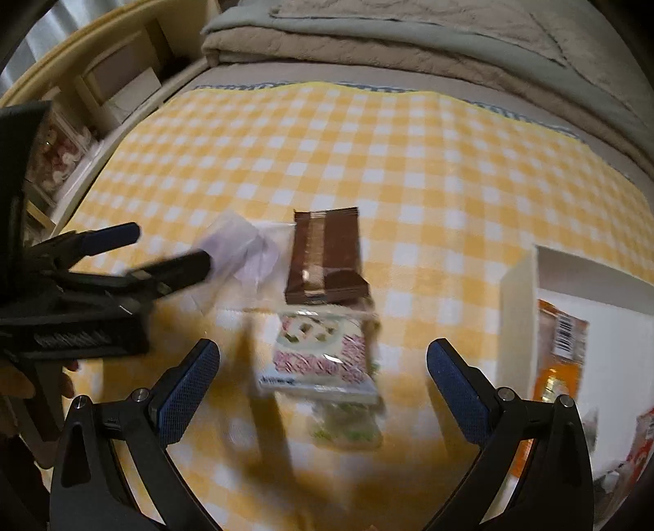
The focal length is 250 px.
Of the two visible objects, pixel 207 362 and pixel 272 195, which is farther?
pixel 272 195

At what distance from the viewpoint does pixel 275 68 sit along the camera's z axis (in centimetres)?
40.0

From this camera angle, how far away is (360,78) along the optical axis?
0.345 metres

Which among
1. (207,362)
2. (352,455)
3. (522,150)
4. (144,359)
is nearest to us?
(207,362)

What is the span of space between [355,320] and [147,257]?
0.200 metres

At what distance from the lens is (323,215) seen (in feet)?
0.632

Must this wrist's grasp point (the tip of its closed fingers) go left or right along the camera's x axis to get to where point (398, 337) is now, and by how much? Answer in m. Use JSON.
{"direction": "right", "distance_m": 0.047}

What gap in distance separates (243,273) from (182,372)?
0.103 m

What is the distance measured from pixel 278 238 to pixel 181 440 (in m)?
0.171

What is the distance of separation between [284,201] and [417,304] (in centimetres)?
13.4

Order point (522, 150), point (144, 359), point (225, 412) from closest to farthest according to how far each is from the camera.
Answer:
point (225, 412), point (144, 359), point (522, 150)

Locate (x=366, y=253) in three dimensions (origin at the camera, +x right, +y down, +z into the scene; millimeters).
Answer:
(32, -11, 175)

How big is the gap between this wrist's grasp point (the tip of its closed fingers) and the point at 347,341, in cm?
1.5

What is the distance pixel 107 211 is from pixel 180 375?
28.3 centimetres

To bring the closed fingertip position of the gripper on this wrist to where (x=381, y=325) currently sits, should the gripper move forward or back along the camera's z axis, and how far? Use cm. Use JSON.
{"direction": "forward", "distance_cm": 2.3}

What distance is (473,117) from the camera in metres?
0.224

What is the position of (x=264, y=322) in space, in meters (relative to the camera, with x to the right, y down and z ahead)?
(-0.037, 0.036, 0.161)

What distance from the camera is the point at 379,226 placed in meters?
0.183

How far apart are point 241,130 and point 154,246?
0.559 ft

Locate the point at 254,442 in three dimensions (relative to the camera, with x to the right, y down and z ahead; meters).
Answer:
(-0.042, 0.110, 0.128)

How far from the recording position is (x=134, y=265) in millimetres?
198

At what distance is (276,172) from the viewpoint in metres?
0.226

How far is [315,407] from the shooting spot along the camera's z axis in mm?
133

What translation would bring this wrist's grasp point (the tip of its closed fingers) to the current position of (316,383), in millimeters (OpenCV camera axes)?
(-3, 20, -15)

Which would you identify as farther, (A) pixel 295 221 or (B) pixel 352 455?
(A) pixel 295 221

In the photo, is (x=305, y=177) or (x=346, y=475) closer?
(x=346, y=475)

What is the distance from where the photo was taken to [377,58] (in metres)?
0.355
